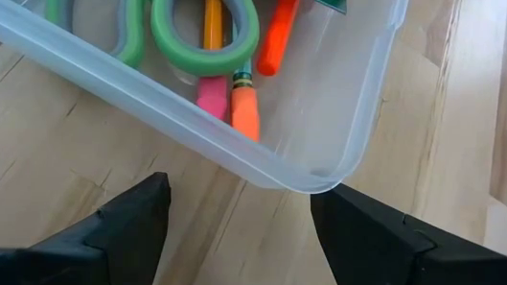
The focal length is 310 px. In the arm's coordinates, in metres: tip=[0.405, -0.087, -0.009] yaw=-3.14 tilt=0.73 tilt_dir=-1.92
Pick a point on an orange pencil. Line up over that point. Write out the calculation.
Orange pencil: at (242, 112)
Spot straight below the gripper: (245, 189)
Error right in the picture ≈ -0.003 m
Error up in the picture ≈ 0.026 m
Picture right, in the arm's axes = (cos(yaw), sin(yaw)) = (cos(-3.14), sin(-3.14)) = (-1.000, -0.002)
Picture up, in the arm's axes = (-sin(yaw), cos(yaw)) = (0.002, -1.000)
Move = error right · picture right + error up · picture up = -0.003 · (-1.000, -0.002) + 0.026 · (0.002, -1.000) = (0.003, -0.026) m
Target = tip + move = (0.405, -0.087) + (0.003, -0.026) = (0.408, -0.113) m
Distance to move = √(0.003² + (-0.026)²) = 0.026 m
Lined up before moving (within 0.02 m)? 0.026 ≥ 0.02, so no
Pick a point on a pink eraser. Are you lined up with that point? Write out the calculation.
Pink eraser: at (212, 96)
Spot straight below the gripper: (245, 189)
Error right in the picture ≈ -0.013 m
Error up in the picture ≈ 0.032 m
Picture right, in the arm's axes = (cos(yaw), sin(yaw)) = (cos(-3.14), sin(-3.14)) = (-1.000, -0.002)
Picture up, in the arm's axes = (-sin(yaw), cos(yaw)) = (0.002, -1.000)
Move = error right · picture right + error up · picture up = -0.013 · (-1.000, -0.002) + 0.032 · (0.002, -1.000) = (0.013, -0.032) m
Target = tip + move = (0.405, -0.087) + (0.013, -0.032) = (0.418, -0.119) m
Distance to move = √(0.013² + (-0.032)²) = 0.035 m
Lined up (within 0.02 m)? 0.035 ≥ 0.02, so no
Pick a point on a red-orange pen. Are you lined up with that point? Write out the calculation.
Red-orange pen: at (277, 31)
Spot straight below the gripper: (245, 189)
Error right in the picture ≈ 0.015 m
Error up in the picture ≈ 0.066 m
Picture right, in the arm's axes = (cos(yaw), sin(yaw)) = (cos(-3.14), sin(-3.14)) = (-1.000, -0.002)
Picture up, in the arm's axes = (-sin(yaw), cos(yaw)) = (0.002, -1.000)
Move = error right · picture right + error up · picture up = 0.015 · (-1.000, -0.002) + 0.066 · (0.002, -1.000) = (-0.015, -0.066) m
Target = tip + move = (0.405, -0.087) + (-0.015, -0.066) = (0.390, -0.153) m
Distance to move = √((-0.015)² + (-0.066)²) = 0.068 m
Lined up (within 0.02 m)? 0.068 ≥ 0.02, so no
